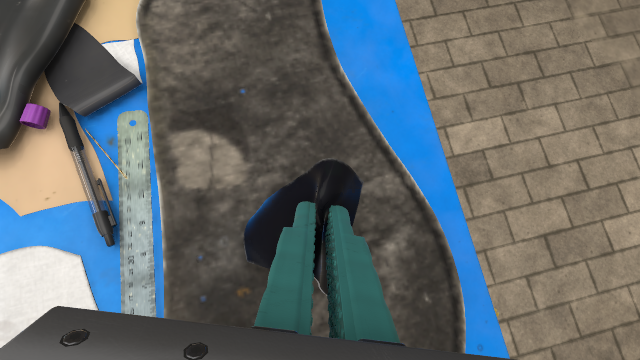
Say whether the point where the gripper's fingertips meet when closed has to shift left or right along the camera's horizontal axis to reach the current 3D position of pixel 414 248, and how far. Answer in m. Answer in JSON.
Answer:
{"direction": "right", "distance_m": 0.079}

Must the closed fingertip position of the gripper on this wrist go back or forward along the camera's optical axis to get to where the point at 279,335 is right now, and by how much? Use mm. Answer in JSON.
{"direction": "back", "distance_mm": 134}

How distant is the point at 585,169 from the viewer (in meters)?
1.08

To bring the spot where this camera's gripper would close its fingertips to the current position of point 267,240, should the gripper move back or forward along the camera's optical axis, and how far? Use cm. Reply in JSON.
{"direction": "forward", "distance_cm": 2.3}

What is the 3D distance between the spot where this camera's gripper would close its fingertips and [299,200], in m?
0.03

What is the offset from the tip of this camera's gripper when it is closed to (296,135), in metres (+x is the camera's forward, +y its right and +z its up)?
(0.076, -0.021, 0.066)

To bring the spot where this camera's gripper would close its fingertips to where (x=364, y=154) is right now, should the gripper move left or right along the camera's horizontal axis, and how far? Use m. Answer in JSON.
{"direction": "right", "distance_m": 0.039}

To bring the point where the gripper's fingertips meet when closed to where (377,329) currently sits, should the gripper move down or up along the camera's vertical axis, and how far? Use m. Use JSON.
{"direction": "down", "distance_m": 0.018}

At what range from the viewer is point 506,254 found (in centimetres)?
100.5

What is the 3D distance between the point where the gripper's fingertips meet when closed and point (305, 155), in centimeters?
8.9

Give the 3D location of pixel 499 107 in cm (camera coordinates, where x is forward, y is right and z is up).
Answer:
(110.8, 62.4, 25.2)

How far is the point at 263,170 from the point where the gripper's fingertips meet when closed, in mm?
91

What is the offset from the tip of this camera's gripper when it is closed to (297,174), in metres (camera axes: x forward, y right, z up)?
(0.069, -0.020, 0.031)

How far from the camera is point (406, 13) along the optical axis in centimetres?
116.2

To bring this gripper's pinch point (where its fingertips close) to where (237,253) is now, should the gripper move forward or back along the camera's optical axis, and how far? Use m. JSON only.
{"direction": "forward", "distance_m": 0.053}

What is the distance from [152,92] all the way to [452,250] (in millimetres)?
295

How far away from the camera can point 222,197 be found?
0.879 ft

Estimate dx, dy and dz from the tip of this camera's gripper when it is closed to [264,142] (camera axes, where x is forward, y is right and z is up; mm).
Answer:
(73, -49, 60)

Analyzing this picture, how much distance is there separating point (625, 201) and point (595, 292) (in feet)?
1.08

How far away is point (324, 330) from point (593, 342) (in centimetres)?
115.5
